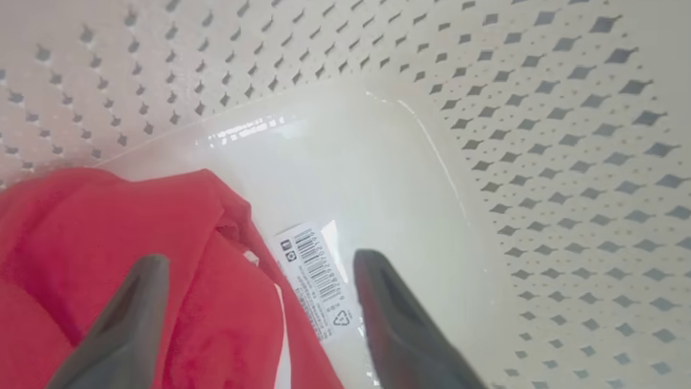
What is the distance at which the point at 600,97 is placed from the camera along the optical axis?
193mm

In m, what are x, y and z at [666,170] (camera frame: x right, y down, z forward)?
(0.116, -0.008, 0.185)

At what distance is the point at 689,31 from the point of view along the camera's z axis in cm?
16.5

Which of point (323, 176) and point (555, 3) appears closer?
point (555, 3)

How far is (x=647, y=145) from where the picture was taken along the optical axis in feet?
0.615

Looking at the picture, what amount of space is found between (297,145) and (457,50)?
0.301ft

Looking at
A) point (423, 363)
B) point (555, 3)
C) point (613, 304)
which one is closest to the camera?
point (423, 363)

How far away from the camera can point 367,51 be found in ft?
0.817

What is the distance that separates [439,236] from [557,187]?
69 millimetres

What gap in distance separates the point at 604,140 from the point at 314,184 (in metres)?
0.135

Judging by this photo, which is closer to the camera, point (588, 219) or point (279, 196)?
point (588, 219)

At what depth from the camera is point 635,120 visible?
18.7 centimetres

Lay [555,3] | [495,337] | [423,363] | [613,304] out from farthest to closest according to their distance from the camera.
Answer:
[495,337], [613,304], [555,3], [423,363]

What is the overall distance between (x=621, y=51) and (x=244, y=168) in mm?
168

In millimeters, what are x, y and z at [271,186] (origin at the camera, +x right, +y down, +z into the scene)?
(-40, -4, 253)

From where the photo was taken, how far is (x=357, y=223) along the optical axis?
0.269m

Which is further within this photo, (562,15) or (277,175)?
(277,175)

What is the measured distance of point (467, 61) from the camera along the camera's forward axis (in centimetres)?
22.6

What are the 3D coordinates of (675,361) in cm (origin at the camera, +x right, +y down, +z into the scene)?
(12.5, 6.4, 18.7)

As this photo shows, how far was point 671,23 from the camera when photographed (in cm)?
16.7

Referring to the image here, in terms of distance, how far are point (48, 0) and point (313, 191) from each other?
16.3 cm

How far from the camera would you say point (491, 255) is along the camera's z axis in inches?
10.31

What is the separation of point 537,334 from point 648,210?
0.078 m
